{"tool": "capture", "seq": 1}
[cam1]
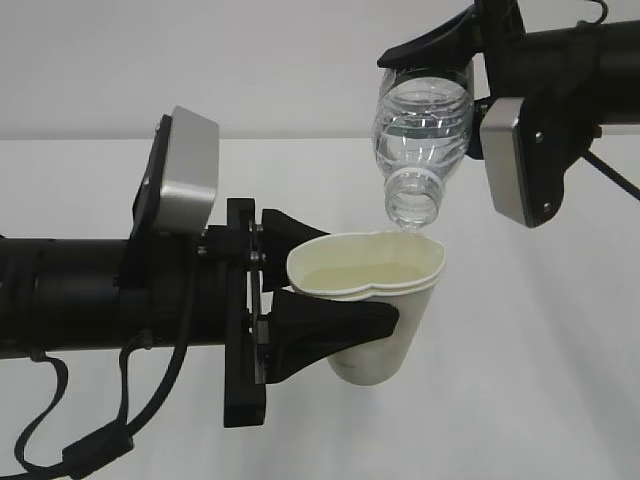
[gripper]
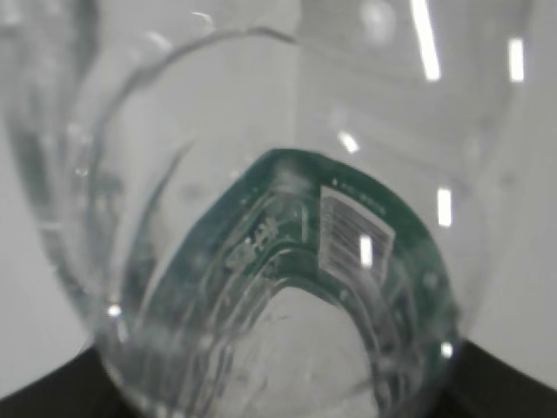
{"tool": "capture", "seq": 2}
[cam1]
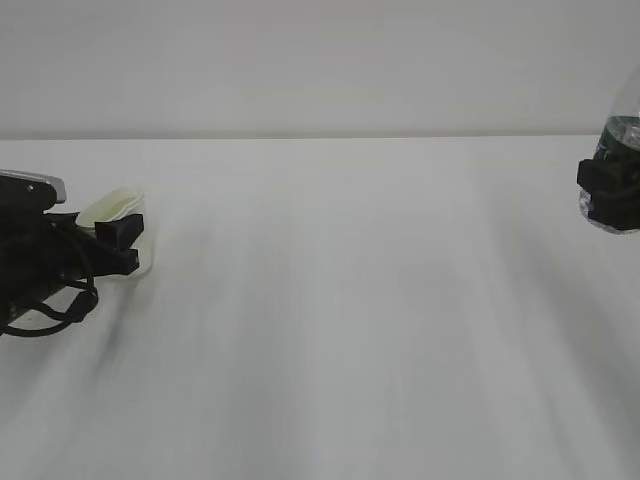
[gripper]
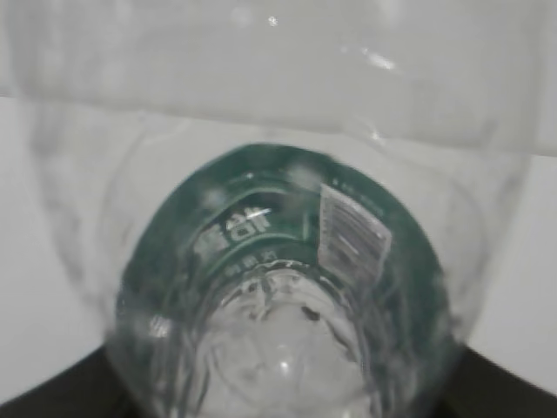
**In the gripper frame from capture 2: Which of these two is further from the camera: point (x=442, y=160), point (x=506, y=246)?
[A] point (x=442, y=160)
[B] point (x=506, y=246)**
[A]

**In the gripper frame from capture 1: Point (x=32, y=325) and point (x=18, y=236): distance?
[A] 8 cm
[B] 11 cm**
[A]

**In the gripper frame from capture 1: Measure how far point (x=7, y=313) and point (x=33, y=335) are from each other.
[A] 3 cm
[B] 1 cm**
[A]

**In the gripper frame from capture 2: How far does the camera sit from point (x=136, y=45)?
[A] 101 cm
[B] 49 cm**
[B]

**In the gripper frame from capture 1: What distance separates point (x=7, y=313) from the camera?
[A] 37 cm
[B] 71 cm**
[A]

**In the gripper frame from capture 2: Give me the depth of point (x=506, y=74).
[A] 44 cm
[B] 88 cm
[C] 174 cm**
[A]

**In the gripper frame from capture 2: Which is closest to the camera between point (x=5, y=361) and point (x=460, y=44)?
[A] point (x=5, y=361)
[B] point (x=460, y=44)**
[A]

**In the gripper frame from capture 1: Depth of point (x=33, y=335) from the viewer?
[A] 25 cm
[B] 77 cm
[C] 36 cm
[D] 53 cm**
[C]

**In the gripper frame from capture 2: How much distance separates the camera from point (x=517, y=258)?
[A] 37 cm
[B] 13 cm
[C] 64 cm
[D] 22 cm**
[A]

